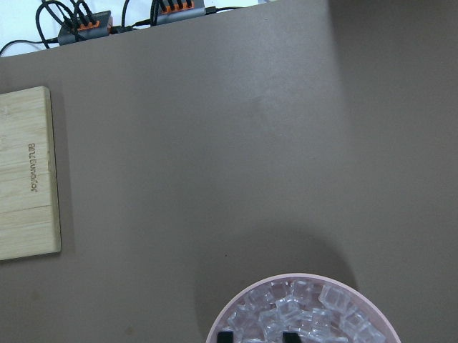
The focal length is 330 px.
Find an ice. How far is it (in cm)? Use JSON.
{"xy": [334, 299], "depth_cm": 35.0}
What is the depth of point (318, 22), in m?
0.462
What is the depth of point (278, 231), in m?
0.430
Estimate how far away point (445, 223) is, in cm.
40.8
